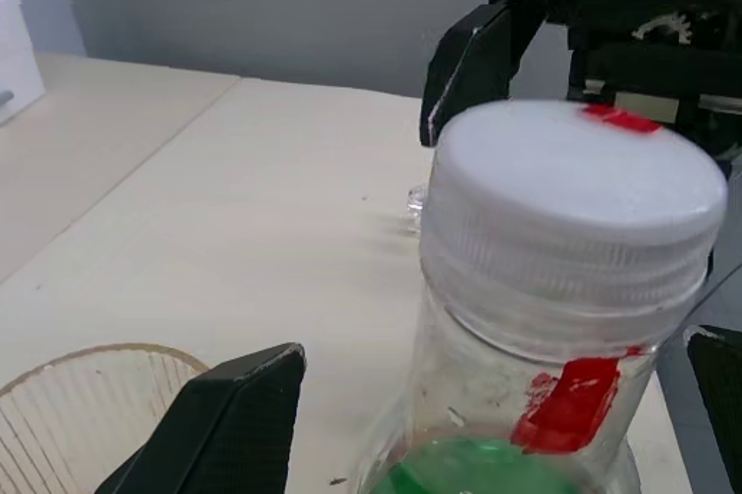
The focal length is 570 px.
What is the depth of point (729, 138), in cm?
16.1
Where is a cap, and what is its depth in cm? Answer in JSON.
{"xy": [573, 216], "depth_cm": 6.1}
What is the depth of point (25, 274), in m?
0.359
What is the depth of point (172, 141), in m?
0.518
